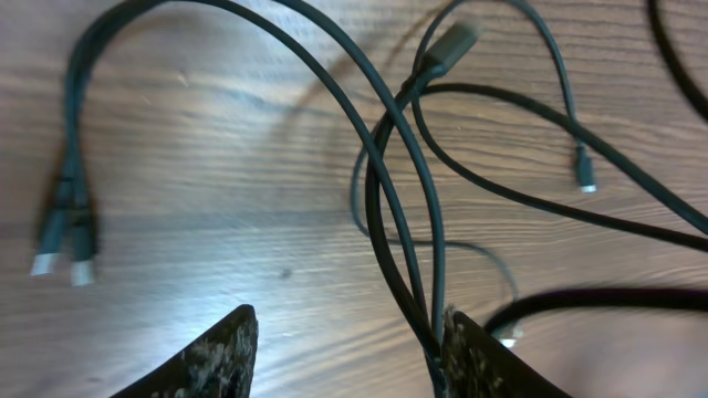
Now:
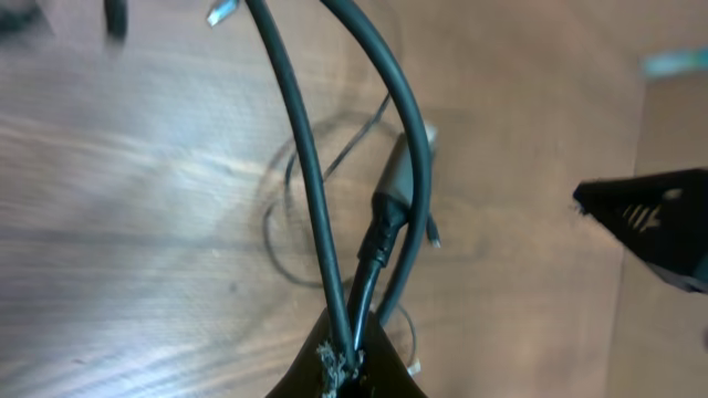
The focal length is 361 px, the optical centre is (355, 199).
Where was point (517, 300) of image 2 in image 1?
[682, 251]
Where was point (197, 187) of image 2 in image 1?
[209, 134]
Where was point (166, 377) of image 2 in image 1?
hidden
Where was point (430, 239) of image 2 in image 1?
[573, 180]
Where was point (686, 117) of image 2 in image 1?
out of view
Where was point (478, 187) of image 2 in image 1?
[659, 92]
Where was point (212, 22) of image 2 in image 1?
out of view
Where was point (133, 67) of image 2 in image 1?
out of view
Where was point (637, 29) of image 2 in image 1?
out of view
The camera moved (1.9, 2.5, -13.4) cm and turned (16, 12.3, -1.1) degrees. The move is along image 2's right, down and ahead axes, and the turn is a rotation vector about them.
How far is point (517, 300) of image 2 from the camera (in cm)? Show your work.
Same point in image 1: (682, 251)
Lens distortion: small
Without the rotation = (682, 251) rotated by (-16, -12.3, 1.1) degrees = (579, 350)
Shift in x = 579 - 517 = 62 px
Pixels from centre = 579 - 355 = 224 px
Depth = (focal length × move right - pixels from centre × move ahead) / shift = (361 × 1.9 - 224 × (-13.4)) / 62 = (685.9 - (-3001.6)) / 62 = 3687.5 / 62 = 59.5 cm
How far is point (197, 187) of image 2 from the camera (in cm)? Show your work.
Same point in image 1: (209, 134)
Lens distortion: small
Without the rotation = (209, 134) rotated by (-16, -12.3, 1.1) degrees = (111, 230)
Shift in x = 111 - 197 = -86 px
Pixels from centre = 111 - 355 = -244 px
Depth = (focal length × move right - pixels from centre × move ahead) / shift = (361 × 1.9 - (-244) × (-13.4)) / (-86) = (685.9 - 3269.6) / (-86) = -2583.7 / (-86) = 30.0 cm
